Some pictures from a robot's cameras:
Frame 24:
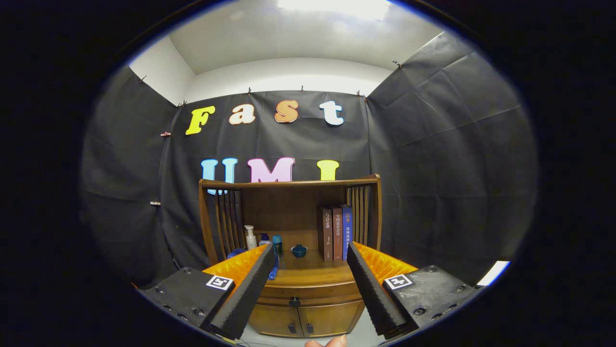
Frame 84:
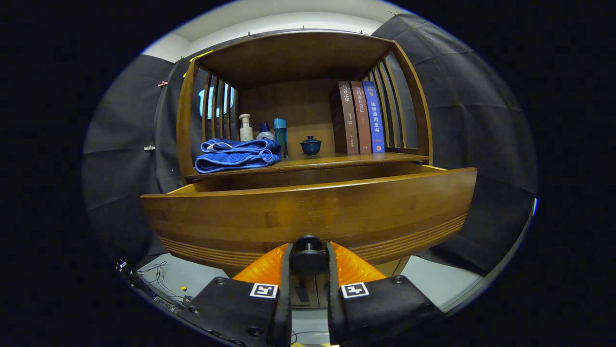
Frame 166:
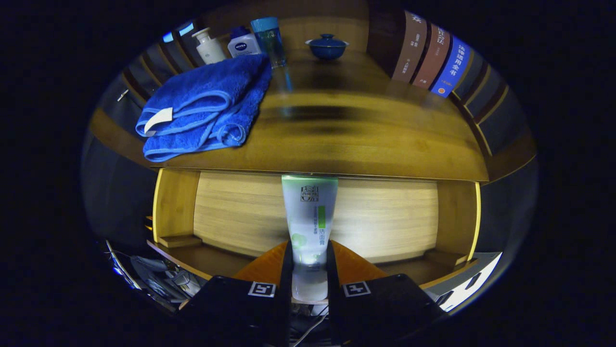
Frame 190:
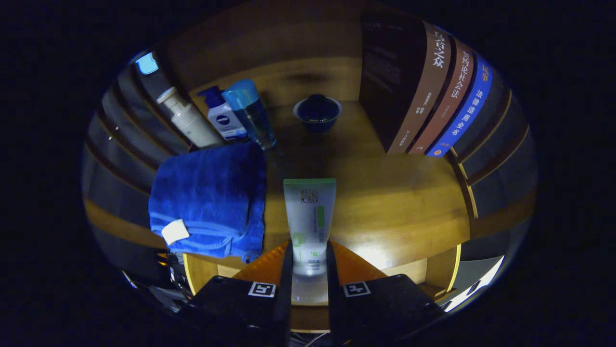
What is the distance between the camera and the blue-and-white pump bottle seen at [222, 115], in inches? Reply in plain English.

That's 7.7 in.

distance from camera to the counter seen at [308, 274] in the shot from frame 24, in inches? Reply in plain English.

19.0 in, roughly.

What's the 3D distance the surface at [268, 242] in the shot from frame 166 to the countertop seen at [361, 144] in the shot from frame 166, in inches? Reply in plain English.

roughly 7.7 in

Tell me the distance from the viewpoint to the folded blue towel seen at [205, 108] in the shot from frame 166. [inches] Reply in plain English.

4.7 in, roughly.

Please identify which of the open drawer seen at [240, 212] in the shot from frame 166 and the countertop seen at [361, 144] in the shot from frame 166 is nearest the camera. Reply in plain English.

Closer: the countertop

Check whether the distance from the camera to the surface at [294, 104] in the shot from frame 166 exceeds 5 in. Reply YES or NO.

YES

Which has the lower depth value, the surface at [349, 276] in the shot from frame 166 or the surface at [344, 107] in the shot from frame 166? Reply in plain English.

The surface at [349, 276] in the shot from frame 166 is nearer the lens.

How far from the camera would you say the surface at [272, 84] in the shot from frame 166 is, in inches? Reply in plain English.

It's 7.4 in away.

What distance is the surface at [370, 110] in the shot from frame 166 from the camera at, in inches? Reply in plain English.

Around 6.5 in.

